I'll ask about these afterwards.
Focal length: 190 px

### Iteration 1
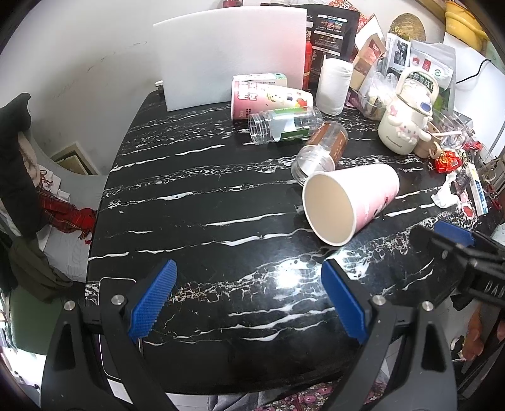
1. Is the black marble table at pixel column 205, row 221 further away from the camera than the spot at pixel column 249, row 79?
Nope
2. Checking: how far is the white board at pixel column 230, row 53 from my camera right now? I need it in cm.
34.3 cm
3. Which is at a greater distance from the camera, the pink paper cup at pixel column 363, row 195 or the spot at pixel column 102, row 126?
The spot at pixel column 102, row 126
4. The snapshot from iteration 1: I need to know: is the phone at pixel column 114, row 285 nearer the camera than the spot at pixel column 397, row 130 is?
Yep

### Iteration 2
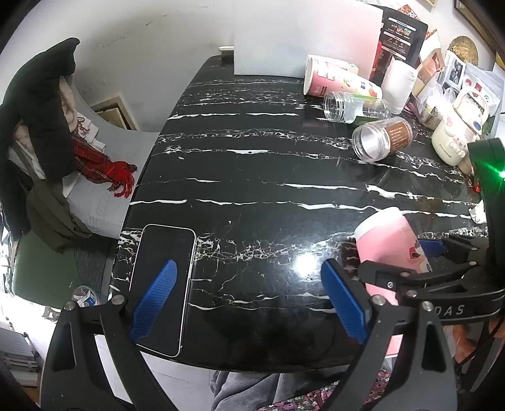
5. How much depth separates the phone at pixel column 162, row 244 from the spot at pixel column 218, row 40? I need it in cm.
27.3 cm
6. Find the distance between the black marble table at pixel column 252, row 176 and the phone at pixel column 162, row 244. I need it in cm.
14.0 cm

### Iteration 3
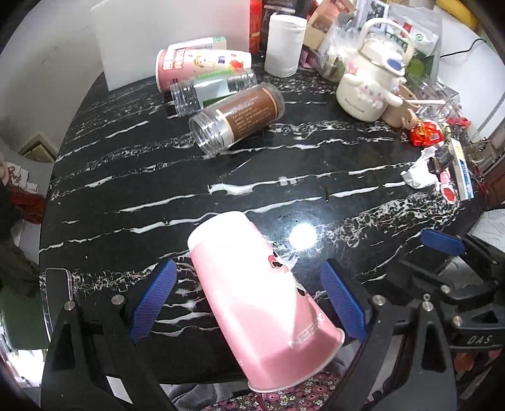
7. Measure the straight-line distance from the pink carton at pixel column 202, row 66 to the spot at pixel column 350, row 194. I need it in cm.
30.0 cm
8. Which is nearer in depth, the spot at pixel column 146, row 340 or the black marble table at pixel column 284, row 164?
The spot at pixel column 146, row 340
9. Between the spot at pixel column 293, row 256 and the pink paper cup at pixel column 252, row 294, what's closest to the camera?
The pink paper cup at pixel column 252, row 294
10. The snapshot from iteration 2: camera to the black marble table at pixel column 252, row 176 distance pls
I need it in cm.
25.0 cm
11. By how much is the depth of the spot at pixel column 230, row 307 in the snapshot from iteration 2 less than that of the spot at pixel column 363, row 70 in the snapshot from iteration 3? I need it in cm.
3.3 cm

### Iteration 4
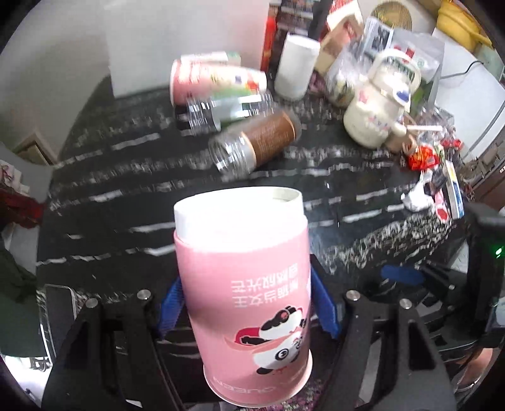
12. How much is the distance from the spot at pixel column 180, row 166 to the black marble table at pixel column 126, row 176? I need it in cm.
8.5 cm
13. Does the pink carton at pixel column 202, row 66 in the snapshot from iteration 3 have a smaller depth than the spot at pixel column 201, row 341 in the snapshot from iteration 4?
Nope

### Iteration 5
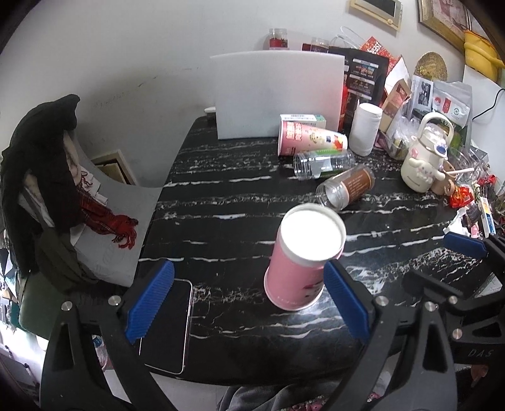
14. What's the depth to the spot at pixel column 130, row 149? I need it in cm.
77.9 cm
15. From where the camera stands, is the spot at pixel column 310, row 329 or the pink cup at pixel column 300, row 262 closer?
The pink cup at pixel column 300, row 262
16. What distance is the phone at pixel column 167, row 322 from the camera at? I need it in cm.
21.8 cm
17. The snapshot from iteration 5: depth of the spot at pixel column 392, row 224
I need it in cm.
30.2 cm
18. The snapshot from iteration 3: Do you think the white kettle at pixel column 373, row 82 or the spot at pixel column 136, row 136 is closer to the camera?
The white kettle at pixel column 373, row 82
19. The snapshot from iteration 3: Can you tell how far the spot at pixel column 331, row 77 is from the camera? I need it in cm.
33.1 cm
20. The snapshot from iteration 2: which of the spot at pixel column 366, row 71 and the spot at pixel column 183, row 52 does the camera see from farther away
The spot at pixel column 183, row 52
